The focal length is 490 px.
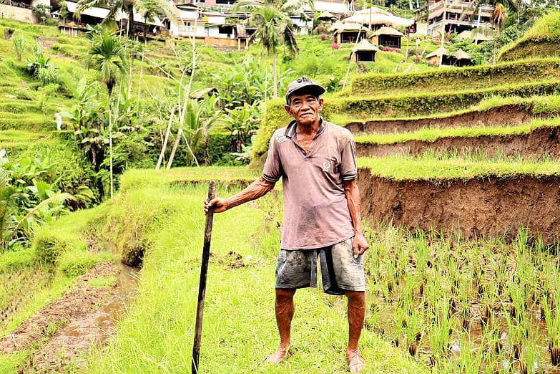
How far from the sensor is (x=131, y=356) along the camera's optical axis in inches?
132

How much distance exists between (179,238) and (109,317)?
4.40 ft

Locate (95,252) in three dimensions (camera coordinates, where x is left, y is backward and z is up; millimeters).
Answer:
(3294, -8807, -1172)

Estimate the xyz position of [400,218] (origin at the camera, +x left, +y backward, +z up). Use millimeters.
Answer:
(-1387, -5592, -359)

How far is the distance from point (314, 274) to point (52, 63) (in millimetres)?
23136

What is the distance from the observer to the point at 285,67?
21.4m

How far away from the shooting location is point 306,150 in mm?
2749

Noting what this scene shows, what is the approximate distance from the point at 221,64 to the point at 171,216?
71.3 feet

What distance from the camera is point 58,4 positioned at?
104 ft

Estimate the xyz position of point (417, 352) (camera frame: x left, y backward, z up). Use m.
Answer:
(-0.85, -2.99, -1.03)

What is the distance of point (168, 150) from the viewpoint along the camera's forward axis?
15128mm

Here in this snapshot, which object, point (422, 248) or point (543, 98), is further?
point (543, 98)

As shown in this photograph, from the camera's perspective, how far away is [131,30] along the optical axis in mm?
17658

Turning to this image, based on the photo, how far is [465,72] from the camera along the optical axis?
415 inches

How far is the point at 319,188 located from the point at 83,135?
44.9 ft

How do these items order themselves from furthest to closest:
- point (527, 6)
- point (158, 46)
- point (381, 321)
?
point (158, 46) > point (527, 6) > point (381, 321)

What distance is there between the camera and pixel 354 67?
84.0 feet

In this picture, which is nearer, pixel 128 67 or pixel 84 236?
pixel 84 236

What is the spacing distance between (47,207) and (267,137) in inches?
206

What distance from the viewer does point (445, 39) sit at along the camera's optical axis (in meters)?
31.4

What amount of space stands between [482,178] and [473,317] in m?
1.96

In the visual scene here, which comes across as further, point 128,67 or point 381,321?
point 128,67

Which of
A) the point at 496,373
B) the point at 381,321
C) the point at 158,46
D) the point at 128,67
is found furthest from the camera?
the point at 158,46
